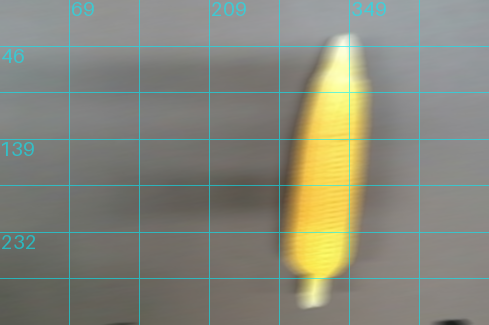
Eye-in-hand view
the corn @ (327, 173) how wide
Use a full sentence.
In reality, the corn @ (327, 173) is 49 mm wide.
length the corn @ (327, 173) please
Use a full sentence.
End to end, the corn @ (327, 173) spans about 213 mm.
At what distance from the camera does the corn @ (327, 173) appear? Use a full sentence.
Judging by eye, the corn @ (327, 173) is 372 mm from the camera.
